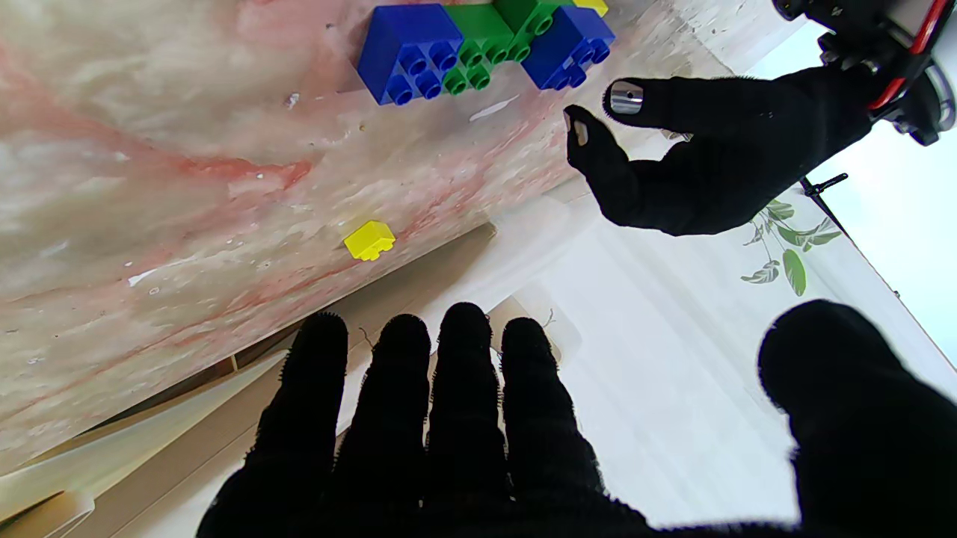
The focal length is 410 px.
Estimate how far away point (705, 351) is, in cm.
69.7
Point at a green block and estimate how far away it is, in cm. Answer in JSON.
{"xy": [487, 32], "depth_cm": 17.4}
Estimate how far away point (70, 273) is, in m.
0.182
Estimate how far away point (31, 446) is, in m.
0.356
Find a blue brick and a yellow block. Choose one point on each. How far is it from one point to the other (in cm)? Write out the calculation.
Blue brick: pixel (413, 39), depth ≈ 14.9 cm
Yellow block: pixel (370, 240), depth ≈ 34.6 cm
Gap in the image plane ≈ 8.6 cm
Depth gap = 34.6 − 14.9 = 19.7 cm
Total distance = √(gap in the image plane² + depth gap²) = √(8.6² + 19.7²) = 21.5 cm
